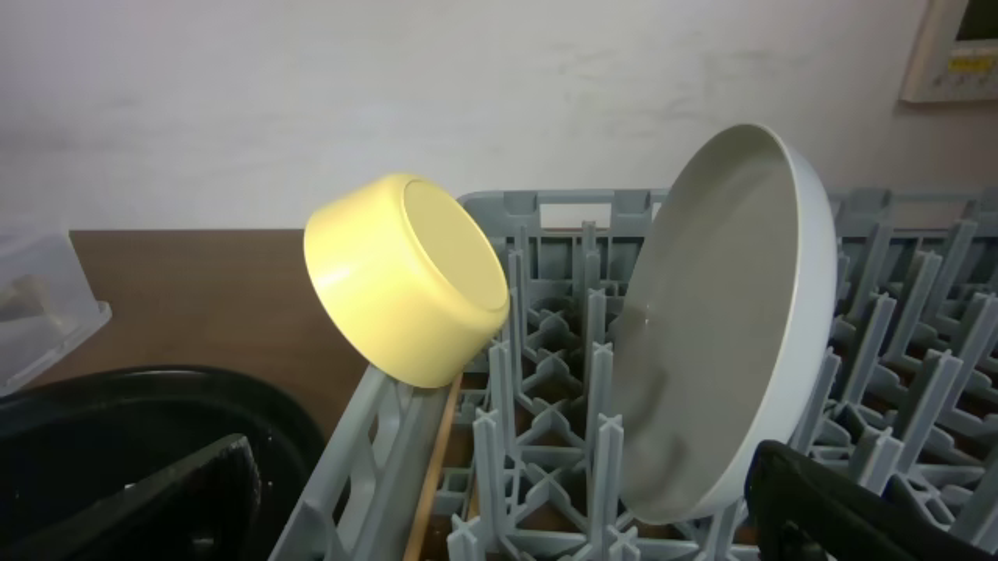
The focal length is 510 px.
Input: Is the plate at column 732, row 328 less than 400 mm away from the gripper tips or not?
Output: Yes
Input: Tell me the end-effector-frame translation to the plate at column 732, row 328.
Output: 110 mm to the right / 47 mm down / 133 mm forward
